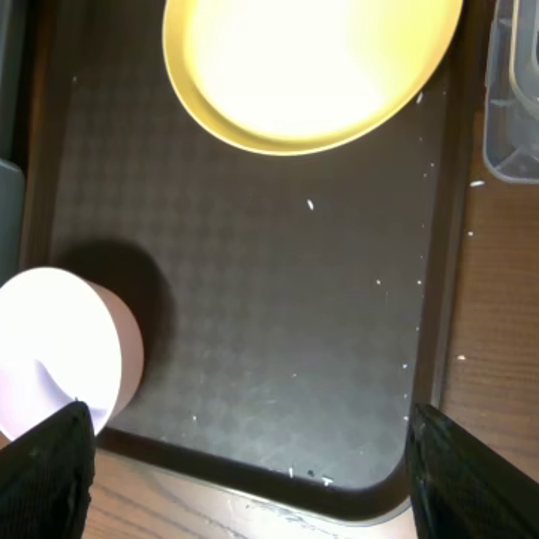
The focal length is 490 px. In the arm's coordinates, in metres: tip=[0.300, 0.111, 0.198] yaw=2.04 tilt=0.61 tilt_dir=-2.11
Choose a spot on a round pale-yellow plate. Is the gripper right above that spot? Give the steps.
Round pale-yellow plate: at (297, 72)
Going straight down, the gripper lands at: (367, 353)
Offset right in the image: about -0.041 m
Offset up in the image: about 0.176 m
Image right, in the arm's axes = (cos(yaw), sin(yaw)) = (cos(2.04), sin(2.04)) = (-0.452, 0.892)
Image up, in the arm's axes = (-sin(yaw), cos(yaw)) = (-0.892, -0.452)
Move = offset right * image right + offset up * image up = -0.041 * (-0.452, 0.892) + 0.176 * (-0.892, -0.452) = (-0.138, -0.116) m
Goal = tip + move = (0.300, 0.111) + (-0.138, -0.116) = (0.162, -0.005) m
Distance to move = sqrt((-0.138)^2 + (-0.116)^2) = 0.180 m
Lined up (within 0.02 m)? 0.180 >= 0.02, so no
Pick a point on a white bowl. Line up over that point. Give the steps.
White bowl: at (60, 337)
Going straight down, the gripper lands at: (367, 353)
Offset right in the image: about -0.220 m
Offset up in the image: about 0.003 m
Image right, in the arm's axes = (cos(yaw), sin(yaw)) = (cos(2.04), sin(2.04)) = (-0.452, 0.892)
Image up, in the arm's axes = (-sin(yaw), cos(yaw)) = (-0.892, -0.452)
Move = offset right * image right + offset up * image up = -0.220 * (-0.452, 0.892) + 0.003 * (-0.892, -0.452) = (0.097, -0.198) m
Goal = tip + move = (0.300, 0.111) + (0.097, -0.198) = (0.397, -0.087) m
Distance to move = sqrt(0.097^2 + (-0.198)^2) = 0.220 m
Lined up to begin with (within 0.02 m)? 0.220 >= 0.02, so no
